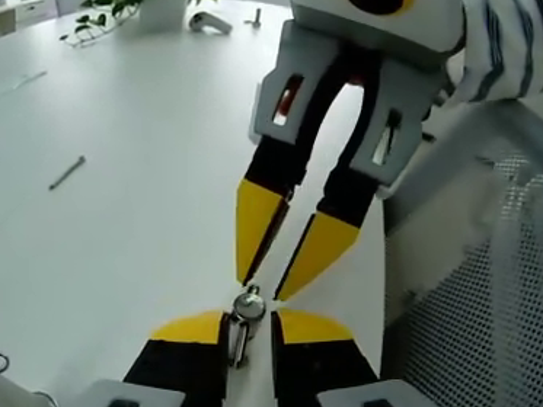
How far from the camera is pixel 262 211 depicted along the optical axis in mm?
136

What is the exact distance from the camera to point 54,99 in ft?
1.111

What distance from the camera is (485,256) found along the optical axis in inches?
7.76

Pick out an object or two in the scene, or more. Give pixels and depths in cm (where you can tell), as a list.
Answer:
- loose cotter pin (66, 172): 23.8 cm
- small upright metal pin (239, 323)

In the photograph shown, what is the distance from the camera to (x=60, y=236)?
19.0 centimetres

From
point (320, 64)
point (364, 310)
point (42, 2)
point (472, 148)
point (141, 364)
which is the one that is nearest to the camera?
point (141, 364)

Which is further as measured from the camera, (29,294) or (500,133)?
(500,133)

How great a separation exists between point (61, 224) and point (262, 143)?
17.5 cm

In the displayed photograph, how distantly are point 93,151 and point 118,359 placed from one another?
0.213m

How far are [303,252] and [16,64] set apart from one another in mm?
697

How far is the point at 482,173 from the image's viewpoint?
0.221 m

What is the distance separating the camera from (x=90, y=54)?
1.640 feet

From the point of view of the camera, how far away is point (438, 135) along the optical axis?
0.264 metres

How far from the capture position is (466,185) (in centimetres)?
23.6

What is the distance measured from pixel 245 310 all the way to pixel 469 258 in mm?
198

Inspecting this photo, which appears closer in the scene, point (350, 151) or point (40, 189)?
point (350, 151)

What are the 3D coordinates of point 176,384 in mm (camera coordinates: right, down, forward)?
(-22, 46, 65)

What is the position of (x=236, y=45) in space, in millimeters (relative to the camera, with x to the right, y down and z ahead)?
(-78, -376, 660)
